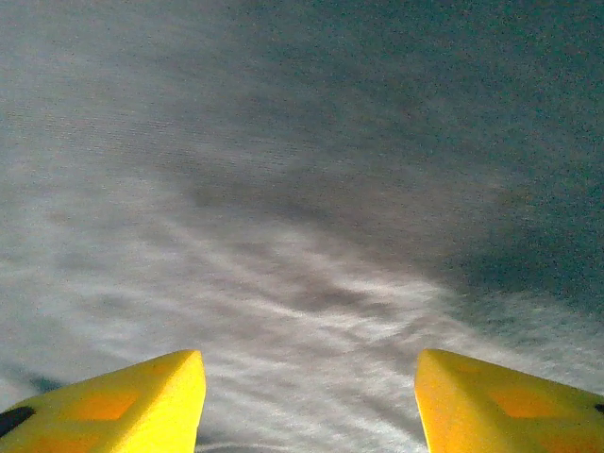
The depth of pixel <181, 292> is 13.8 centimeters.
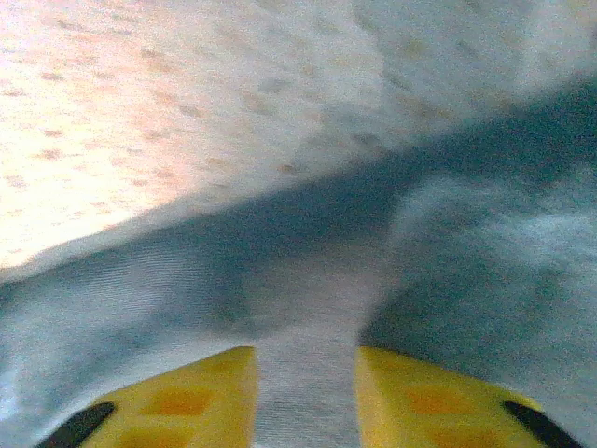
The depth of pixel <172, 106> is 7.8 centimeters.
